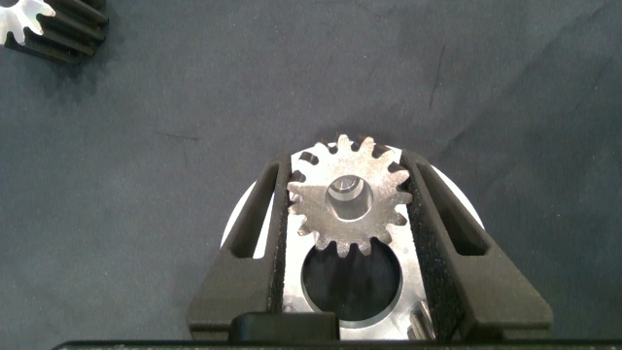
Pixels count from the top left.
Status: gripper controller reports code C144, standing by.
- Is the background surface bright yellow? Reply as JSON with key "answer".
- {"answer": "no"}
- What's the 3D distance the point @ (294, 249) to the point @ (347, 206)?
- 51 millimeters.
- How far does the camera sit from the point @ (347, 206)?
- 113 millimeters.
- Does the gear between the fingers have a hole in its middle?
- Yes, it has a round hole in its middle.
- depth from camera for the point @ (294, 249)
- 152 millimeters.
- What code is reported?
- The reported code is C144.
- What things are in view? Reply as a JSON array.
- ["gear between gripper fingers", "partly visible gear", "black gripper fingers", "silver metal plate with a round hole", "dark surface"]
